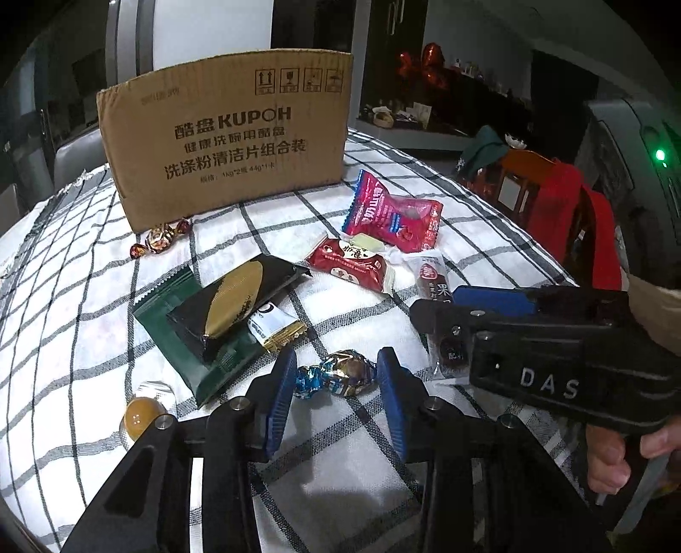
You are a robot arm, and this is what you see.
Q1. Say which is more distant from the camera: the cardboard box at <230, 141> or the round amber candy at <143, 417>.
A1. The cardboard box is deeper.

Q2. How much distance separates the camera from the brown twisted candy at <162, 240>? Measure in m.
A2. That's 0.181 m.

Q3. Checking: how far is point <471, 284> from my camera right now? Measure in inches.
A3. Somewhere near 7.3 in.

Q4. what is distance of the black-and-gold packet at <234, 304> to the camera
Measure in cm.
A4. Maybe 13.0 cm.

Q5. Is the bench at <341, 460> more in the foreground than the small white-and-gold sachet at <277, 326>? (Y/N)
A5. Y

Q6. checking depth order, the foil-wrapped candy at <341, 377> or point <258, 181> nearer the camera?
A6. The nearer one is the foil-wrapped candy at <341, 377>.

